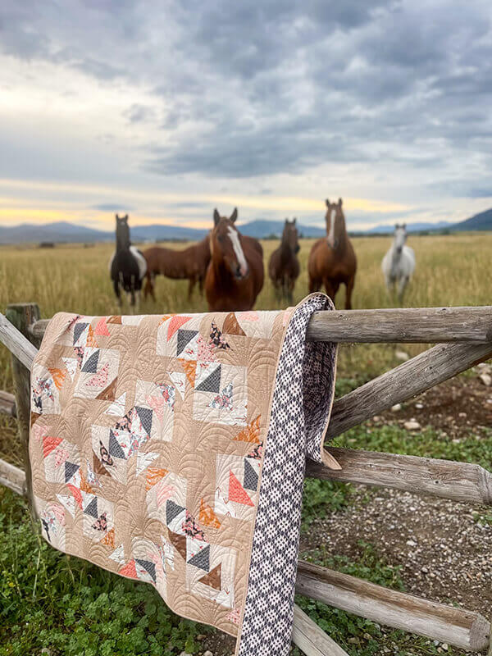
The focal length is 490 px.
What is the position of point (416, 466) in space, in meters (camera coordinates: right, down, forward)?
(0.64, 0.52, 1.83)

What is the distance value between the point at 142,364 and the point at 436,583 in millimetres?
2079

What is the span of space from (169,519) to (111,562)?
57 cm

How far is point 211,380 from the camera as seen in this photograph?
190cm

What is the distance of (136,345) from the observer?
86.4 inches

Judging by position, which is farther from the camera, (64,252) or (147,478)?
(64,252)

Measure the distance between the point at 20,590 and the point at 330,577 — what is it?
1725 mm

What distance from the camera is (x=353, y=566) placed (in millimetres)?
2770

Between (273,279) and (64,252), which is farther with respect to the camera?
(64,252)

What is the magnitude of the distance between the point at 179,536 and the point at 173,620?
826 millimetres

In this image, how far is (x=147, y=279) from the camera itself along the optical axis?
10836mm

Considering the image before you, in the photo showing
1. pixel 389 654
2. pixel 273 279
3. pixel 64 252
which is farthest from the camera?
pixel 64 252

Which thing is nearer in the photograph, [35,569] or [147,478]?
[147,478]

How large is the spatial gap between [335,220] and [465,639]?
6676mm

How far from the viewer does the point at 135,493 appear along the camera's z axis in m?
2.14

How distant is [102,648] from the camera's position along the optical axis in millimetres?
2236

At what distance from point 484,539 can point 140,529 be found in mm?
2220

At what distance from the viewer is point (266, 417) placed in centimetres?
175

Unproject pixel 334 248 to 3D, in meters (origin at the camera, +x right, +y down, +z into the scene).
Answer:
(1.43, -1.27, 7.80)

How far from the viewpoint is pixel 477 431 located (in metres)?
4.46

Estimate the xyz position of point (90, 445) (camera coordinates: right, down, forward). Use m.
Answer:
(-0.75, 0.57, 2.36)

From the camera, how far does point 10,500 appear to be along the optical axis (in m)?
3.51

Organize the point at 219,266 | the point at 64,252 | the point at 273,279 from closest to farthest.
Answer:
the point at 219,266 < the point at 273,279 < the point at 64,252
